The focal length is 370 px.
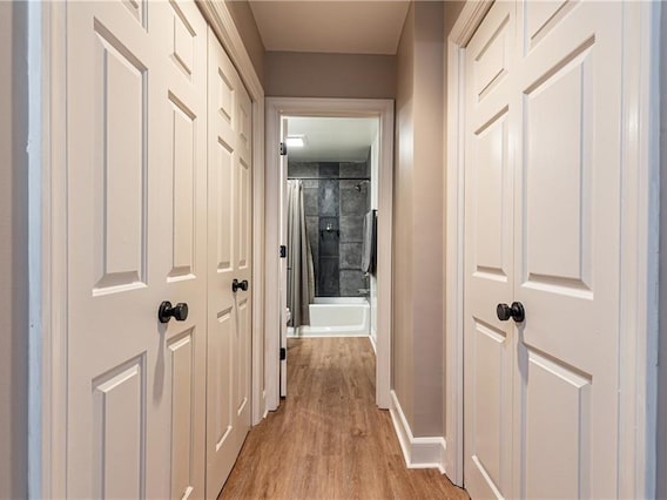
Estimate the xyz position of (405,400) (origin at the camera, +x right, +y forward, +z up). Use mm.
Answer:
(385, 1955, -798)

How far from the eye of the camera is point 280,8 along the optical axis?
203 centimetres

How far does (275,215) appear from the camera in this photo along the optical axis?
7.93 ft

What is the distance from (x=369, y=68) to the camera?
8.00 ft

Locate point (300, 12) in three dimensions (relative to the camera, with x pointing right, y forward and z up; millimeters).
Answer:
(-181, 2054, 1307)

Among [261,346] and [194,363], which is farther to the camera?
[261,346]

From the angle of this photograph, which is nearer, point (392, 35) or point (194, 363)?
point (194, 363)

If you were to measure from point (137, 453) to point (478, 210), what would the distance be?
133cm

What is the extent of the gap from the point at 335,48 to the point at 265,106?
0.58 meters

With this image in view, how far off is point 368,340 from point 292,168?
2.86 meters

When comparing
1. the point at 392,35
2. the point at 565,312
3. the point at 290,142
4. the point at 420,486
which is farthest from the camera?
the point at 290,142

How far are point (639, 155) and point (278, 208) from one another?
2018 mm

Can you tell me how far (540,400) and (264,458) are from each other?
1.41m

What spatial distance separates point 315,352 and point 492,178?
300 centimetres

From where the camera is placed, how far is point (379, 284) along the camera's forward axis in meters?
2.42

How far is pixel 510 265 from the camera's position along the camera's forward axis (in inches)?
45.8

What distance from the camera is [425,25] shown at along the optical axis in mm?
1771

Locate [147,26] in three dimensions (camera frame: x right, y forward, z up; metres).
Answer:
(-0.47, 0.96, 0.56)

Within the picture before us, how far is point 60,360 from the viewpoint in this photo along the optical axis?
65 centimetres

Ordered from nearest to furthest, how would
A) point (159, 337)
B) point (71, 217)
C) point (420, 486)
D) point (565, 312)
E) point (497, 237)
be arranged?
point (71, 217) < point (565, 312) < point (159, 337) < point (497, 237) < point (420, 486)

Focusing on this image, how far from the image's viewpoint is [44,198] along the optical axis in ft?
2.05

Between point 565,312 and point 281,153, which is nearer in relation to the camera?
point 565,312

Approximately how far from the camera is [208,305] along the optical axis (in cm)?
145
